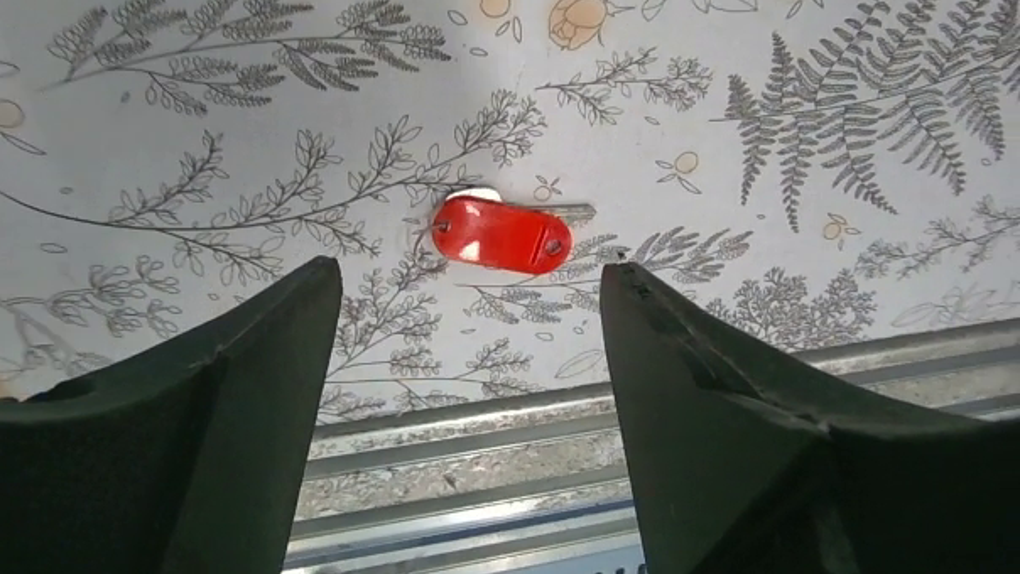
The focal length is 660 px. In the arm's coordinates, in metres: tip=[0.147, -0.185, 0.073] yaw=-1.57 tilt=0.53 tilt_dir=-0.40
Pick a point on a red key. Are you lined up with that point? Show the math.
Red key: at (477, 232)
Spot straight below the gripper: (423, 174)
Gap right in the picture: about 0.016 m
Gap up in the picture: about -0.020 m
Picture right, in the arm's axes = (cos(yaw), sin(yaw)) = (cos(-1.57), sin(-1.57)) = (0.001, -1.000)
Picture up, in the arm's axes = (-sin(yaw), cos(yaw)) = (1.000, 0.001)
Move = gap right * picture right + gap up * picture up = 0.016 * (0.001, -1.000) + (-0.020) * (1.000, 0.001) = (-0.020, -0.016) m
Goal = tip + move = (0.147, -0.185) + (-0.020, -0.016) = (0.127, -0.201) m
Length of the move = sqrt((-0.020)^2 + (-0.016)^2) = 0.026 m
Lined up (within 0.02 m)? 0.026 >= 0.02, so no
